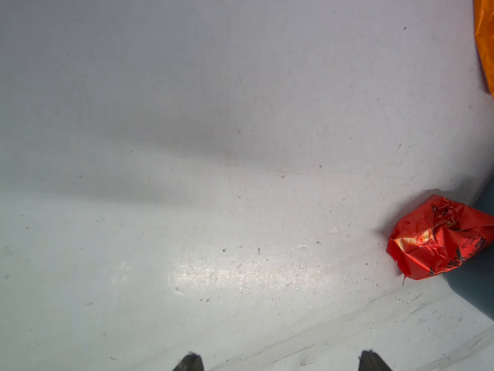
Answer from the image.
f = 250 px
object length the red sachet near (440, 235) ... 73mm
